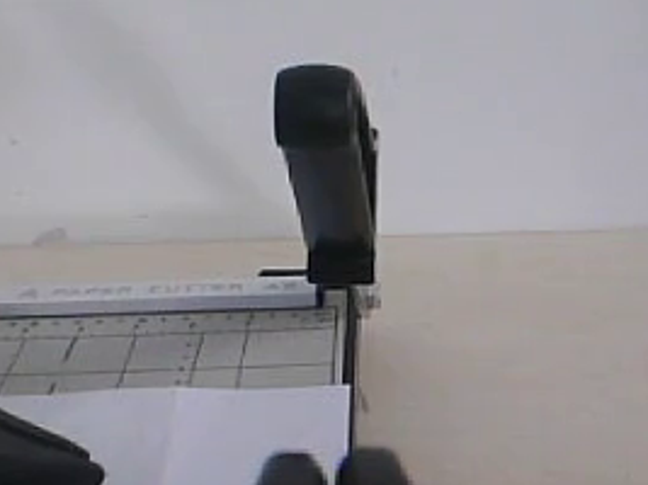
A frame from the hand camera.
Question: How far away does the surface at (173, 76) sit from the point where this was shot? Answer in centimetres. Answer in a sentence.
Answer: Its depth is about 66.9 cm.

Question: Let me check the distance from the surface at (445, 6) to the surface at (156, 141). Answer in centimetres. Tell me briefly.
Answer: Approximately 18.3 cm.

Question: What's the distance to the surface at (445, 6) from the camera position? Answer in centimetres. Tell me briefly.
Answer: About 63.7 cm.

Question: Give the depth of the surface at (423, 226) relative to the camera. Answer in centimetres. Tell me briefly.
Answer: Close to 69.9 cm.

